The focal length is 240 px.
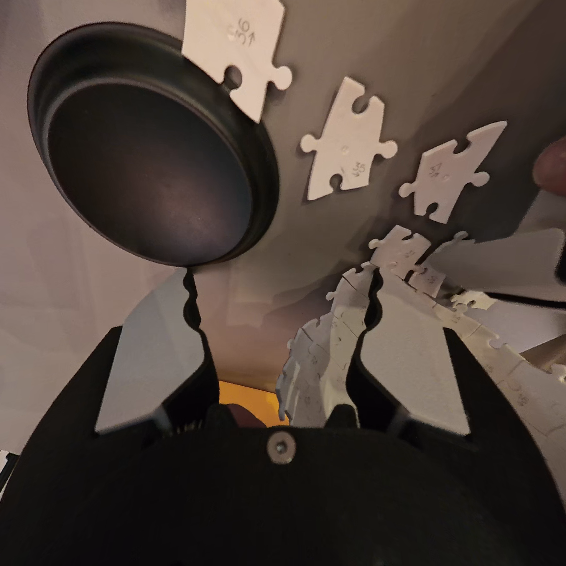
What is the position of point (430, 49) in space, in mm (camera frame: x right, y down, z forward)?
(44, -70, 71)

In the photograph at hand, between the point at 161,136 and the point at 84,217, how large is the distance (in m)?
0.052

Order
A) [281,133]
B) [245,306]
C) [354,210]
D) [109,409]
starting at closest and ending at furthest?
1. [109,409]
2. [281,133]
3. [354,210]
4. [245,306]

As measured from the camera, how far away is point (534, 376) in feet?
0.372

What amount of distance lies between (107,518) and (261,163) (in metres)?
0.100

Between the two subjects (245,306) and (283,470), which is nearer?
(283,470)

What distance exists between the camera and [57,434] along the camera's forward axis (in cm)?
5.5

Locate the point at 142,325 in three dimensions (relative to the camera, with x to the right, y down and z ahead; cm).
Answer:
(-5.0, 1.5, 8.4)

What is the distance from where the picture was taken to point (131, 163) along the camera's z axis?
0.272 feet

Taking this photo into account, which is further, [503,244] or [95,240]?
[95,240]

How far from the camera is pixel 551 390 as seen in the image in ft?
0.348

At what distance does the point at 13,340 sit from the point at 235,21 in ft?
0.889

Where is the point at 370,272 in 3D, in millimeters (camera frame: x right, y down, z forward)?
(49, -6, 134)

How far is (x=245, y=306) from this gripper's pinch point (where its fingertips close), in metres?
0.043

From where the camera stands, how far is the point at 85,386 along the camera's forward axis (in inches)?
2.55

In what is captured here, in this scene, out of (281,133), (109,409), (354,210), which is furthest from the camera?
(354,210)

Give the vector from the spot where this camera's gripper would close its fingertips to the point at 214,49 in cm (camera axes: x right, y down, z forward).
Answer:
(-2.0, -5.7, -7.4)

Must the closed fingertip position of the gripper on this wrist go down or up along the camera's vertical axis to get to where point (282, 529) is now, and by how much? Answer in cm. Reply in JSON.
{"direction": "down", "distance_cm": 5.1}

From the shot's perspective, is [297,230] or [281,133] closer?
[281,133]

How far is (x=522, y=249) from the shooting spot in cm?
7.1

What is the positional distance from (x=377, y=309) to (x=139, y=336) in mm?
86

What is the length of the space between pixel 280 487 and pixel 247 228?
0.087 metres

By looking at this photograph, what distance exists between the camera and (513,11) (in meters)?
0.065

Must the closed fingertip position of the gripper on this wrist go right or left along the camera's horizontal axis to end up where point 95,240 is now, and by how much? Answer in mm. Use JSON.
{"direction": "left", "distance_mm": 96}

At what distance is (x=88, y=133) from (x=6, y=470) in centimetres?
186.9

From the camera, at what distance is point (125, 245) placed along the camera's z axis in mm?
108

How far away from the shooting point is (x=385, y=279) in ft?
0.357
